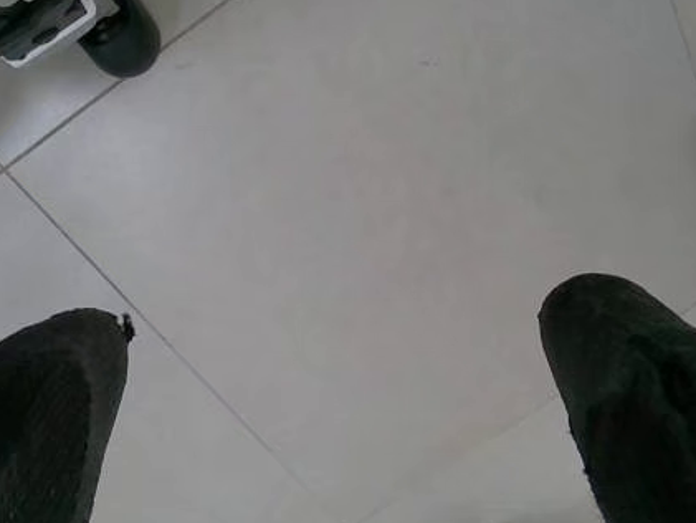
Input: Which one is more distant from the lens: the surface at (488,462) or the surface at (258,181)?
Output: the surface at (488,462)
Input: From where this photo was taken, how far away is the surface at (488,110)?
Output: 0.68 meters
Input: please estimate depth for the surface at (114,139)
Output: 0.60 meters
